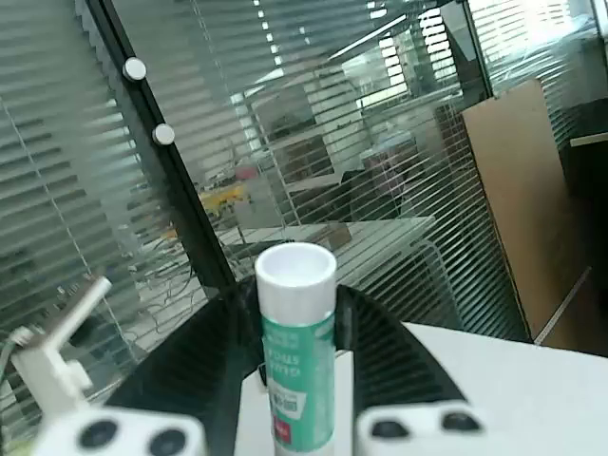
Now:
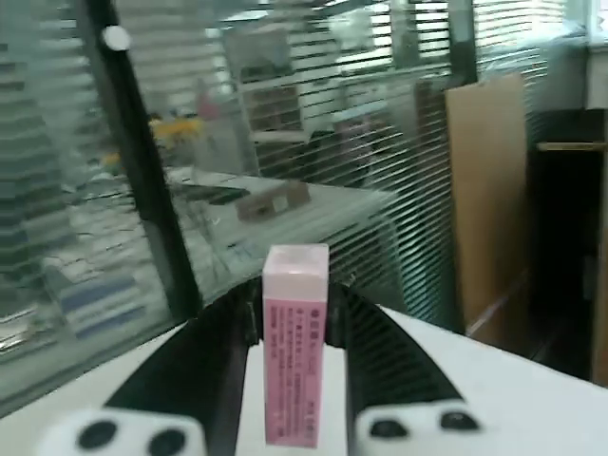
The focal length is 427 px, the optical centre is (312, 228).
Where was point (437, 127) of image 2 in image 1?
[463, 145]
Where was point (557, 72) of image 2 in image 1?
[574, 68]
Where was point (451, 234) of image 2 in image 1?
[498, 244]
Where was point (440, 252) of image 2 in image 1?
[491, 265]
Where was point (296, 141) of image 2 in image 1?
[330, 184]
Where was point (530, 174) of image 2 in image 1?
[568, 172]
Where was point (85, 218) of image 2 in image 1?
[152, 291]
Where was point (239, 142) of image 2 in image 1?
[277, 196]
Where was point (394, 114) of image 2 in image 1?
[419, 142]
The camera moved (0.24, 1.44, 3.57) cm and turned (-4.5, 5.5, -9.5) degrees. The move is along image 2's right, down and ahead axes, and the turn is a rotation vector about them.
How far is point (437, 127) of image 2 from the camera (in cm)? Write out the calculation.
Match in image 1: (463, 145)
Lens distortion: small
With the camera's turn undone = (463, 145) rotated by (4.5, -5.5, 9.5) degrees = (434, 135)
Disparity in y = 135 - 127 = 8 px, too small to triangulate
Depth by eye ≈ 111.7 cm
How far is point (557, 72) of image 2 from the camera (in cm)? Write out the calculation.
Match in image 1: (574, 68)
Lens distortion: small
With the camera's turn undone = (574, 68) rotated by (4.5, -5.5, 9.5) degrees = (551, 80)
Disparity in y = 80 - 72 = 8 px, too small to triangulate
Depth by eye ≈ 150.5 cm
